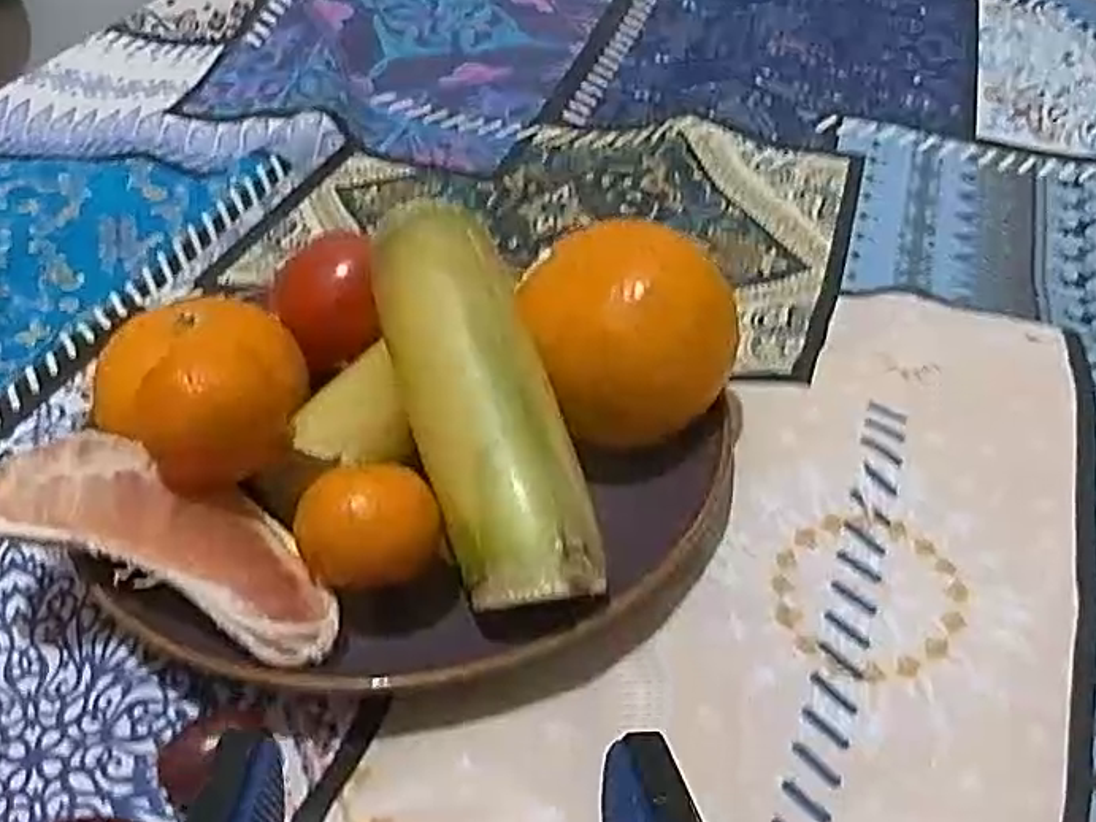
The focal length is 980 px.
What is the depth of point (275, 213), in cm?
41.7
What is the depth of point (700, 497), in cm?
24.5
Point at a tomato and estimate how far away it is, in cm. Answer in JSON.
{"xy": [325, 292], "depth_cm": 29.6}
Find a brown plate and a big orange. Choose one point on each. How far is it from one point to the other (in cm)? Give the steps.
Brown plate: at (662, 508), depth ≈ 25.0 cm
Big orange: at (625, 307), depth ≈ 24.6 cm
Difference in the image plane ≈ 5.3 cm
Depth difference = 25.0 - 24.6 = 0.4 cm
Distance = √(difference in the image plane² + depth difference²) = √(5.3² + 0.4²) = 5.3 cm
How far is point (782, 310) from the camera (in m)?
0.338
